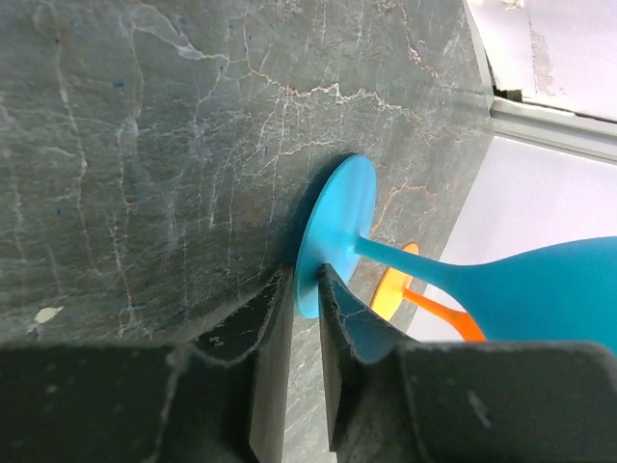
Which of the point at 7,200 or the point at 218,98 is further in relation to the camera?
the point at 218,98

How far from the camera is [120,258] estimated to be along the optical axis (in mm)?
89

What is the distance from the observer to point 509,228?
0.41 meters

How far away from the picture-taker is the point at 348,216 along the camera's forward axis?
0.16 metres

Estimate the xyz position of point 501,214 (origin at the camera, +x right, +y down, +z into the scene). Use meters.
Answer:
(0.214, -0.020, 0.415)

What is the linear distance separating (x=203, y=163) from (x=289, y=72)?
0.04 m

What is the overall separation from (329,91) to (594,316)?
10.3cm

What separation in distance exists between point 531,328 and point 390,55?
0.11 m

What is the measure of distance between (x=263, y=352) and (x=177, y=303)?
0.167 feet

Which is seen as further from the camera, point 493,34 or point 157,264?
point 493,34

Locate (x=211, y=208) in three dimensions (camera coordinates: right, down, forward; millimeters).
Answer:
(-27, -7, 106)

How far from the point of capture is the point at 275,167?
12.2 centimetres

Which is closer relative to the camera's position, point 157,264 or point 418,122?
point 157,264

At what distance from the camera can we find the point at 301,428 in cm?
24.7

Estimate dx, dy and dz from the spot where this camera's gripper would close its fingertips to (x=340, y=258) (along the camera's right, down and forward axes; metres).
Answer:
(0.017, -0.005, 0.022)

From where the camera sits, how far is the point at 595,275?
0.339 feet

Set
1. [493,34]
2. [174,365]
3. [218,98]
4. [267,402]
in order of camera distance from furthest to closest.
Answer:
[493,34], [218,98], [267,402], [174,365]

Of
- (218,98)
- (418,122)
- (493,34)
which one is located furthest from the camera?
(493,34)

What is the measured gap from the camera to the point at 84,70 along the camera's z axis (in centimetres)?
6.8

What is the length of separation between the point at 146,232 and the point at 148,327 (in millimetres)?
30

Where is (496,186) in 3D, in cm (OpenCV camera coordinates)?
(21.1, -5.2, 42.1)

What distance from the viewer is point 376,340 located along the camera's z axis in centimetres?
7.8

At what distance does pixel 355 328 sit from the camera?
0.279 feet

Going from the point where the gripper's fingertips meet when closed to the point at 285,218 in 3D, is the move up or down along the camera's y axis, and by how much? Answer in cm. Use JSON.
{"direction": "up", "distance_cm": 2.2}

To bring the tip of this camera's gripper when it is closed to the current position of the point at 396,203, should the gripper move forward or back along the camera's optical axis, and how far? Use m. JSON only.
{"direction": "forward", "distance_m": 0.076}

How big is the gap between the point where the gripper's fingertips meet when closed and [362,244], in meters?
0.04

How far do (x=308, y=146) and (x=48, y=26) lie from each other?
0.272 feet
